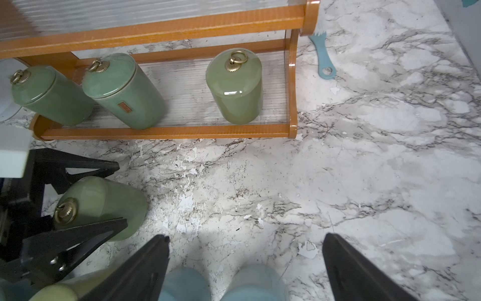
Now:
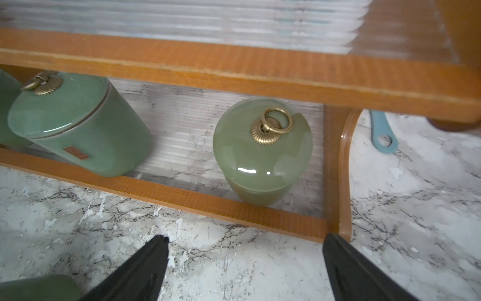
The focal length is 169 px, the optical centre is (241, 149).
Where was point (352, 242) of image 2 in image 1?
[306, 136]
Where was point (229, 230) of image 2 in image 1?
[227, 147]
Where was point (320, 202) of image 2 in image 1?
[284, 117]
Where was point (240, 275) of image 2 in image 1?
[238, 169]
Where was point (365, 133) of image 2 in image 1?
[314, 69]
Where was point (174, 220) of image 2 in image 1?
[191, 149]
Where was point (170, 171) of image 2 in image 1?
[182, 120]
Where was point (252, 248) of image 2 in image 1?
[243, 154]
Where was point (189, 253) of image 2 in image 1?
[204, 164]
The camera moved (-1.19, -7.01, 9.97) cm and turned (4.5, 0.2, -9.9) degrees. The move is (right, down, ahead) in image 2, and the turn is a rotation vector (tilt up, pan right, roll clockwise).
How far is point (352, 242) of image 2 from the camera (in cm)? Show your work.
Match in image 1: (306, 136)
Lens distortion: small, but non-square pixels can throw off triangulation
Estimated depth ≈ 17.8 cm
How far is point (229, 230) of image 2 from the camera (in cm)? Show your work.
Match in image 1: (227, 147)
Lens distortion: small, but non-square pixels can throw off triangulation
Estimated depth ≈ 19.0 cm
